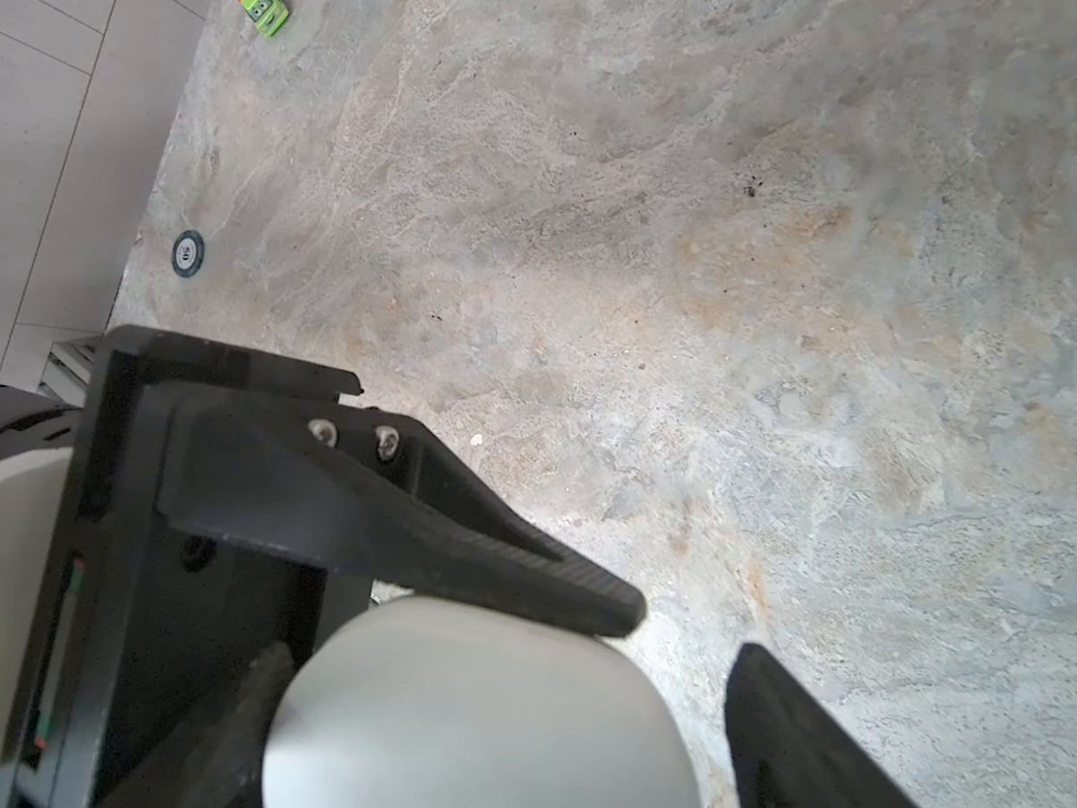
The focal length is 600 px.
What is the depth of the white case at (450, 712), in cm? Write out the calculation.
Actual span ≈ 5.4 cm
Edge pixels: (276, 712), (669, 712)
Span in pixels = 669 - 276 = 393 px
Distance = focal length * actual span / span in pixels = 600 * 5.4 / 393 = 8.2 cm
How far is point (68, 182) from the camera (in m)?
0.584
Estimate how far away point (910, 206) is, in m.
0.298
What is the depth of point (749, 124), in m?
0.337
